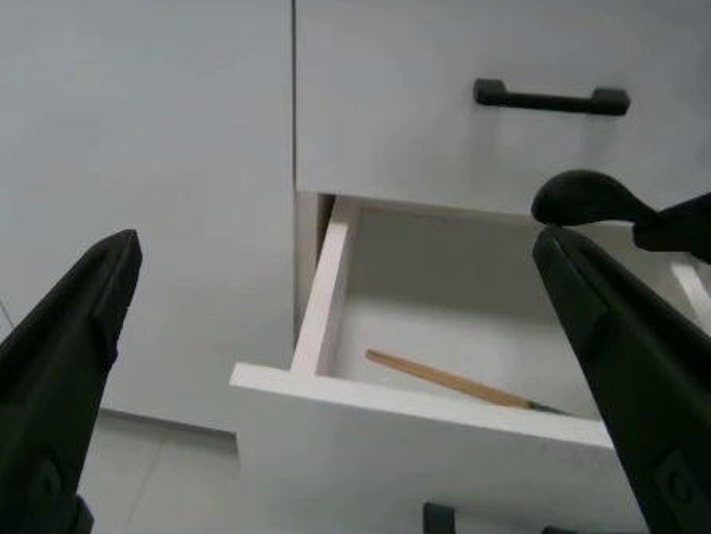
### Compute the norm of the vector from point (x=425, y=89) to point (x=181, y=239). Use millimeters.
271 mm

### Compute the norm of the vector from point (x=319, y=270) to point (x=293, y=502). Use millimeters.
182 mm

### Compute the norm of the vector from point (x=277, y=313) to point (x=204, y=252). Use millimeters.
103 mm

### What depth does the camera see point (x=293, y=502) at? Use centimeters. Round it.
38 cm

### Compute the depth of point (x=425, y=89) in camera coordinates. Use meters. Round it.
0.40 m

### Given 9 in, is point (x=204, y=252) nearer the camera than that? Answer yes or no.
No

